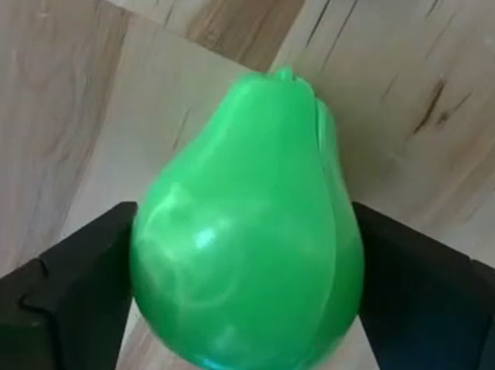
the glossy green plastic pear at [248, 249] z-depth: 8 cm.
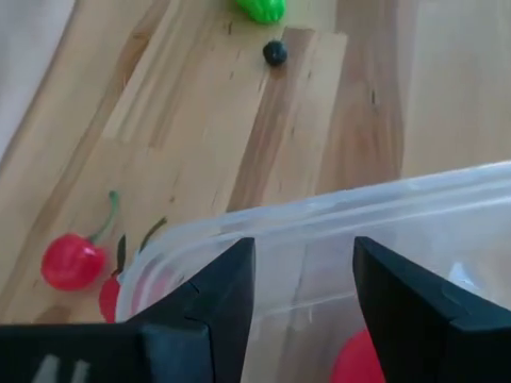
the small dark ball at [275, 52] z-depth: 22 cm.
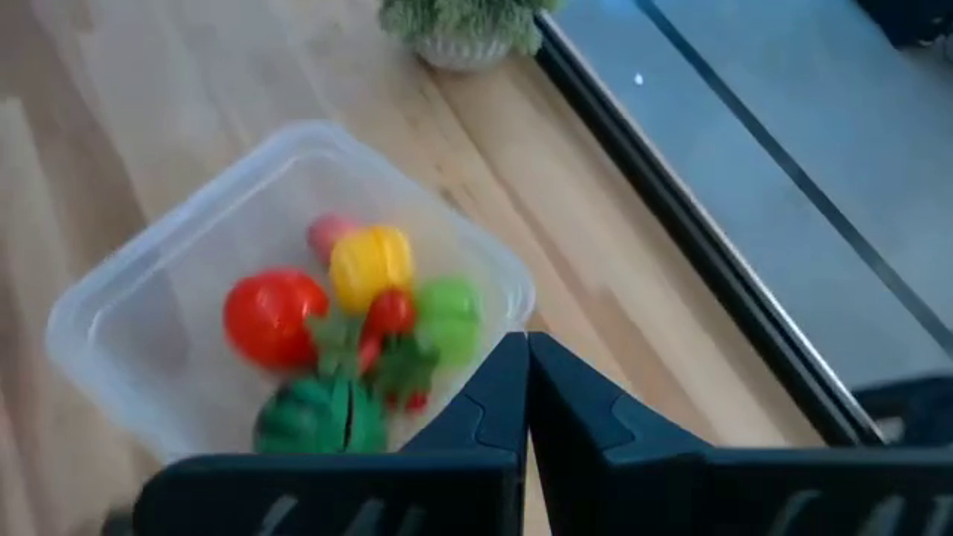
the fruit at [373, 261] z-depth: 26 cm.
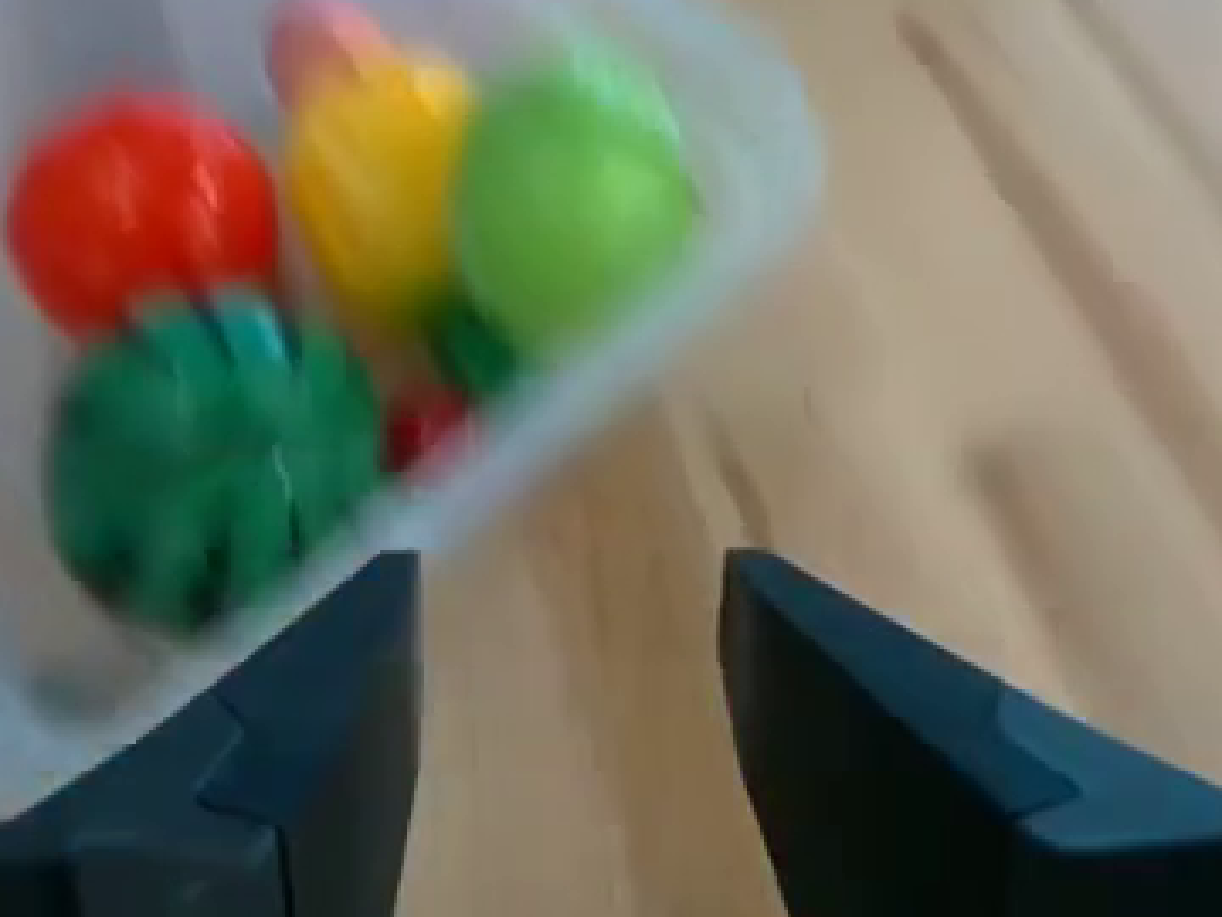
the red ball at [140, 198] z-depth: 22 cm.
